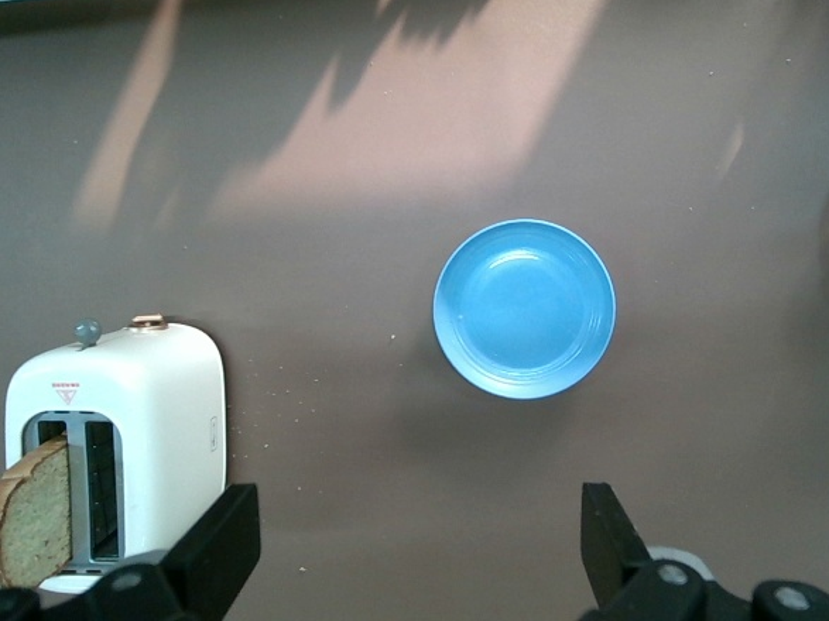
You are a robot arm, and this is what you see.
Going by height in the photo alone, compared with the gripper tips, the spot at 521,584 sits lower.
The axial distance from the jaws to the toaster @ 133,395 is 30.6 cm.
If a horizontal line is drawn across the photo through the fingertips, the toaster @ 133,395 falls above it.
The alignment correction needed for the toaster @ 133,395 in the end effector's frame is 27.3 cm to the left and 5.9 cm down.
